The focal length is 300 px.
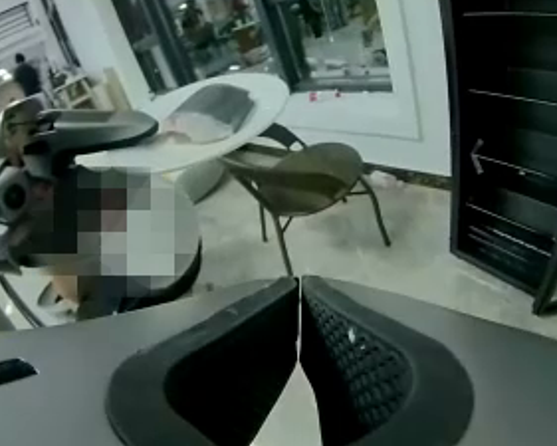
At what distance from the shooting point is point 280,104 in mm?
201

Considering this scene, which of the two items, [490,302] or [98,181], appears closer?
[98,181]

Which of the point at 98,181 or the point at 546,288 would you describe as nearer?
the point at 98,181

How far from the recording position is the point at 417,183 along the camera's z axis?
136.1 cm

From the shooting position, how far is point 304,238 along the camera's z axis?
1386 mm

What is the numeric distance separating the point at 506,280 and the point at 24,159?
1170 millimetres

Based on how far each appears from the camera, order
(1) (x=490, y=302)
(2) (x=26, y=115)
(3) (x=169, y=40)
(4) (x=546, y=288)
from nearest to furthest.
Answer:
(2) (x=26, y=115) < (4) (x=546, y=288) < (1) (x=490, y=302) < (3) (x=169, y=40)

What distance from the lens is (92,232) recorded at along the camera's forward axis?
20.5 centimetres

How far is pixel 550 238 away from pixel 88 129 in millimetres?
1151

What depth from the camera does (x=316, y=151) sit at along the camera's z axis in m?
1.171

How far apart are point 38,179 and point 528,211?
1.139 meters

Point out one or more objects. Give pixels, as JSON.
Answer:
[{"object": "shelf", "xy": [522, 100]}]

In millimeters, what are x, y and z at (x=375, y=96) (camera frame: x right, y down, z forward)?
(503, -634, 1388)

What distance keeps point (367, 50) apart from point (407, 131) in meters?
0.532

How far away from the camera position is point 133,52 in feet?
10.413

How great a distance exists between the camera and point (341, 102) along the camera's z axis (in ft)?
4.831

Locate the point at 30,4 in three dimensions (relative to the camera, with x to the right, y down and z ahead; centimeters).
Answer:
(-412.5, -312.9, 320.4)

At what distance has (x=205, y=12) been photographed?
6.558ft
